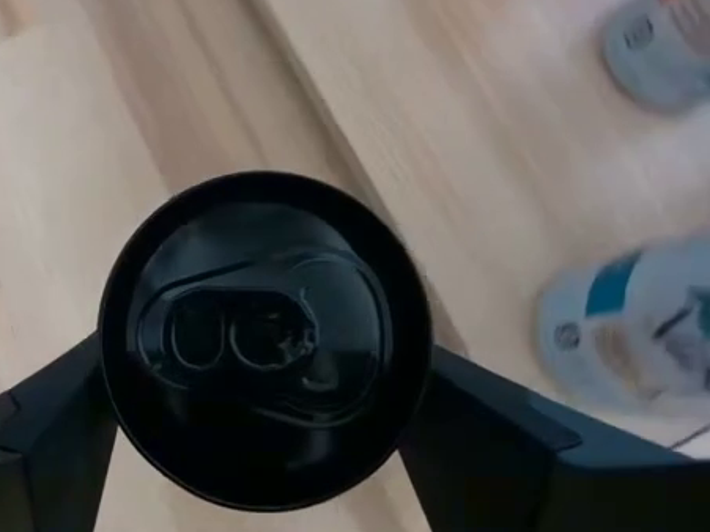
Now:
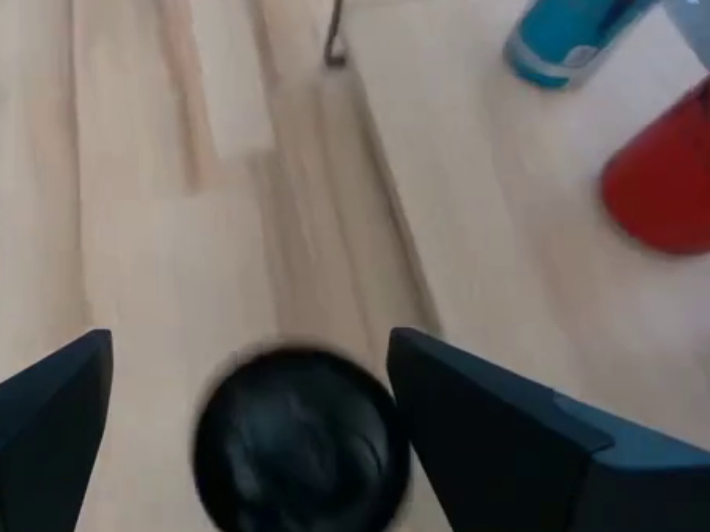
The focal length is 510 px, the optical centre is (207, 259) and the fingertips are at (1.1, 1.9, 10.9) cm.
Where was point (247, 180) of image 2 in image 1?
[73, 1]
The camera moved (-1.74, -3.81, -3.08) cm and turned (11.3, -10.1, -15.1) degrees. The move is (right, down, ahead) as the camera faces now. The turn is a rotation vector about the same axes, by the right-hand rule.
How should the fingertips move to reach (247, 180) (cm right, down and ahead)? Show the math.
Same point in image 1: (73, 1)
Lens distortion: small
With the camera's turn undone = (73, 1) rotated by (-11.3, 10.1, 15.1) degrees = (224, 108)
Shift in y = 108 - 180 = -72 px
Pixels from centre = 108 - 259 = -151 px
Depth = (focal length * move down - pixels from centre * move ahead) / shift = (510 * (-3.81) - (-151) * (-3.08)) / (-72) = (-1943.1 - 465.08) / (-72) = -2408.18 / (-72) = 33.4 cm
Right of the camera = (x - centre x) * depth / focal length = (247 - 207) * 33.4 / 510 = 2.6 cm
Down from the camera = (y - centre y) * depth / focal length = (180 - 259) * 33.4 / 510 = -5.2 cm
Offset = (right, down, depth) - fingertips = (2.6, -5.2, 33.4) - (1.1, 1.9, 10.9) = (1.5, -7.1, 22.5) cm
Would the fingertips close on that exact spot? no
